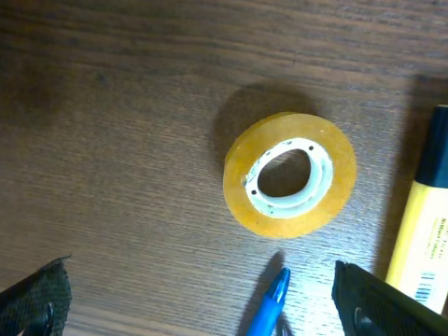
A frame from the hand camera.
sideways alignment to the yellow tape roll near column 278, row 217:
Right by 33 millimeters
sideways alignment to the blue pen near column 264, row 314:
Right by 31 millimeters
fingertip plane to the blue pen near column 264, row 314:
40 millimeters
vertical gripper jog to the blue pen near column 264, row 314 in wrist frame:
Down by 64 millimeters
end effector to the yellow tape roll near column 278, row 217 axial:
41 millimeters
